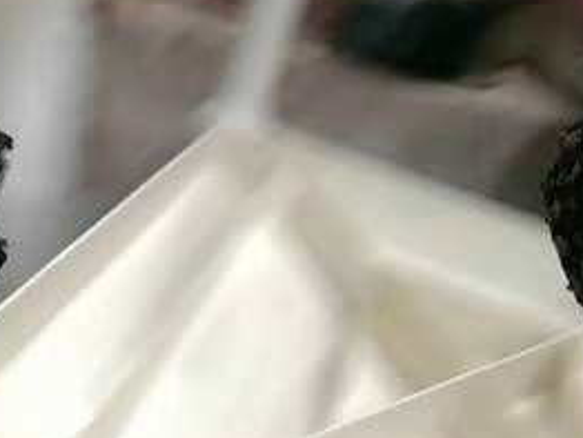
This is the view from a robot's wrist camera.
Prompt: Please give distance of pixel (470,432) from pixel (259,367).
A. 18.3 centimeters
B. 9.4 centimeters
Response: B. 9.4 centimeters

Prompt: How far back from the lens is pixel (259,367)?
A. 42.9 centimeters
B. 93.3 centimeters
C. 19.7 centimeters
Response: A. 42.9 centimeters

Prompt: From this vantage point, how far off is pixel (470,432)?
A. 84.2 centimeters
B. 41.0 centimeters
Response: B. 41.0 centimeters

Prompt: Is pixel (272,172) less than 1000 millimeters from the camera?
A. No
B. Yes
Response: B. Yes

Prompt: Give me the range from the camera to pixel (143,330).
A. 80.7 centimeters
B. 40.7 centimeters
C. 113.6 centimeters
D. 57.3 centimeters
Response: B. 40.7 centimeters

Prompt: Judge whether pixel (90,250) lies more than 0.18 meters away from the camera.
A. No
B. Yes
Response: B. Yes

